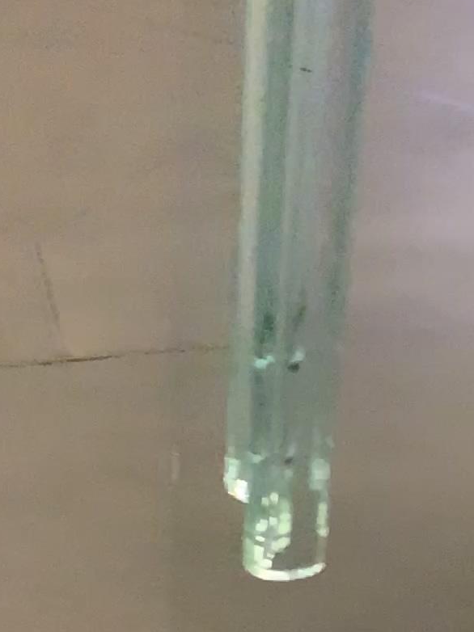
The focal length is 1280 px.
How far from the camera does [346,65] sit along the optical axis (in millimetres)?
1242

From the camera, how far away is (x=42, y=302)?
2.64m

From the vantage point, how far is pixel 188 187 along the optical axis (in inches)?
123

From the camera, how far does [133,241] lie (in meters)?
2.86

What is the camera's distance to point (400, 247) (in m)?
2.90

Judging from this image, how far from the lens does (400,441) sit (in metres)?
2.28

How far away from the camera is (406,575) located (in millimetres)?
1977

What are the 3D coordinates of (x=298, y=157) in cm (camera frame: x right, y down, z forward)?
(6, -15, 128)

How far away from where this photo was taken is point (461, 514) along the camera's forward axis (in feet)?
6.93

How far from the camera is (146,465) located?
2.20 meters
